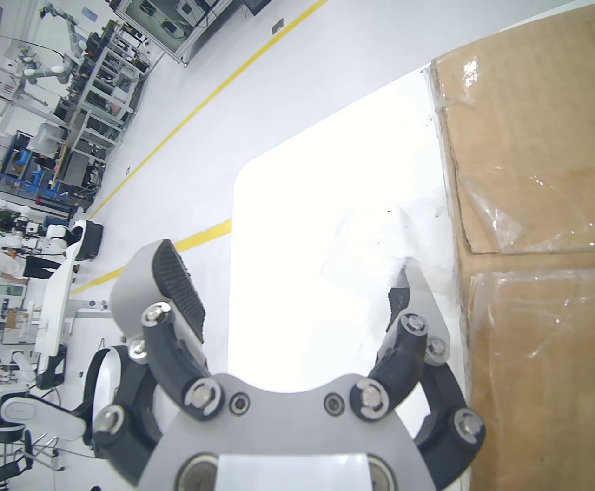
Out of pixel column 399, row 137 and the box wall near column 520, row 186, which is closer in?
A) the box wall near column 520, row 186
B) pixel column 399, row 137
A) the box wall near column 520, row 186
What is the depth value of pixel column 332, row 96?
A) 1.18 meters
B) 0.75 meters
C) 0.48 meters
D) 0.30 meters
A) 1.18 meters
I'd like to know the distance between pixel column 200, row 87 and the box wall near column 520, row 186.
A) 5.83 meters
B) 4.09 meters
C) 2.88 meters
C) 2.88 meters
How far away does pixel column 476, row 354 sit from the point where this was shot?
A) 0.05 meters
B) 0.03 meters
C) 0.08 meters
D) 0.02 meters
C) 0.08 meters
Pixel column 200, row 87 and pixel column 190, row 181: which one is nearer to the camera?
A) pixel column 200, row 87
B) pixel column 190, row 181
B) pixel column 190, row 181
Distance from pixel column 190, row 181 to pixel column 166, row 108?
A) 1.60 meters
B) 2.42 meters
A) 1.60 meters
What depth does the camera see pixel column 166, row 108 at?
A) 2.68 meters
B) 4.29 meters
A) 2.68 meters
